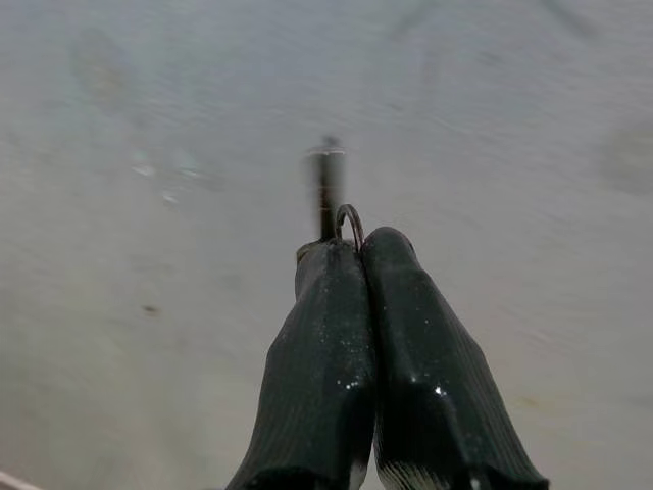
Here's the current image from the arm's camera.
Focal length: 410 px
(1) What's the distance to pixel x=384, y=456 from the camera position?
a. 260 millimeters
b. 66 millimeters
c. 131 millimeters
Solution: b. 66 millimeters
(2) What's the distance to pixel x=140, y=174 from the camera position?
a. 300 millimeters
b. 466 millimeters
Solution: a. 300 millimeters
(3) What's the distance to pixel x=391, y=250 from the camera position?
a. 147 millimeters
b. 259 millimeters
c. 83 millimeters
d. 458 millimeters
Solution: c. 83 millimeters
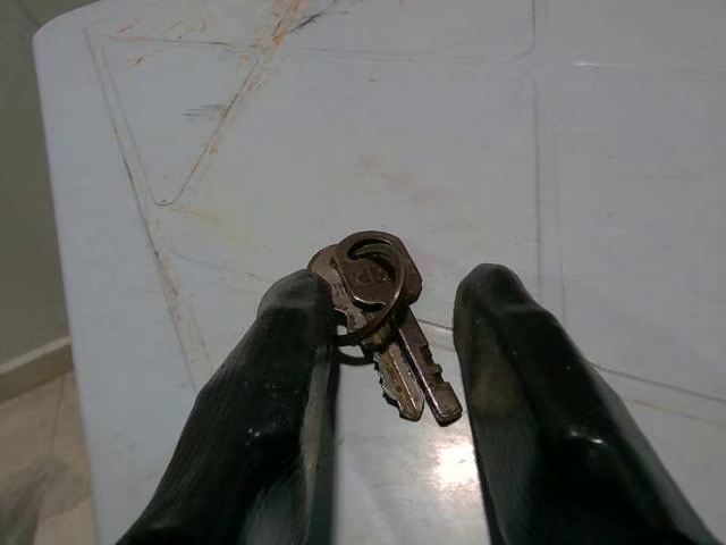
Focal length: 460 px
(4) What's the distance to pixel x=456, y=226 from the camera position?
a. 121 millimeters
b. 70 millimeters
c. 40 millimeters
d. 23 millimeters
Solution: a. 121 millimeters
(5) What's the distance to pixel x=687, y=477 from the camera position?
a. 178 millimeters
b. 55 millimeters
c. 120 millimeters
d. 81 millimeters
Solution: d. 81 millimeters
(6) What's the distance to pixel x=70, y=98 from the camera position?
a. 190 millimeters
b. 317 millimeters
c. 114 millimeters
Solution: a. 190 millimeters
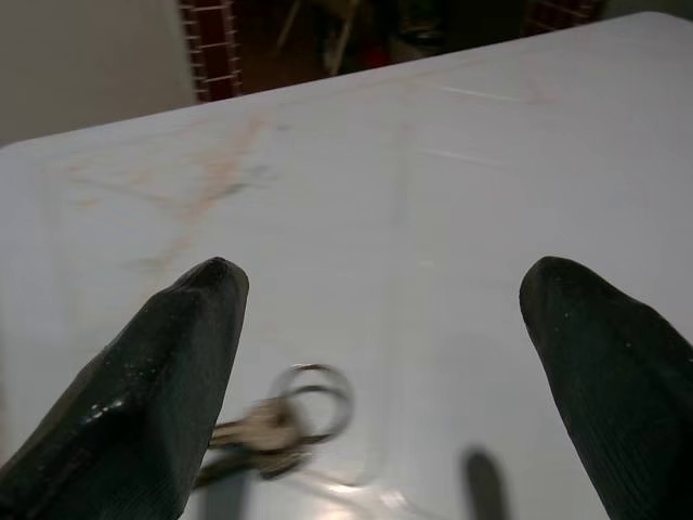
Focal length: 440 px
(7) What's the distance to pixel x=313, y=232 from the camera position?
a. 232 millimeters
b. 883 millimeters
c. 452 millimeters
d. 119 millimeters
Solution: a. 232 millimeters
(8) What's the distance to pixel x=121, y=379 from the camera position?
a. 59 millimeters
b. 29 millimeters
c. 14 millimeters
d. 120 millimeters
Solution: a. 59 millimeters
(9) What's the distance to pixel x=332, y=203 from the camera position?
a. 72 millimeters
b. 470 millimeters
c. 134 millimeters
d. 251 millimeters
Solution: d. 251 millimeters
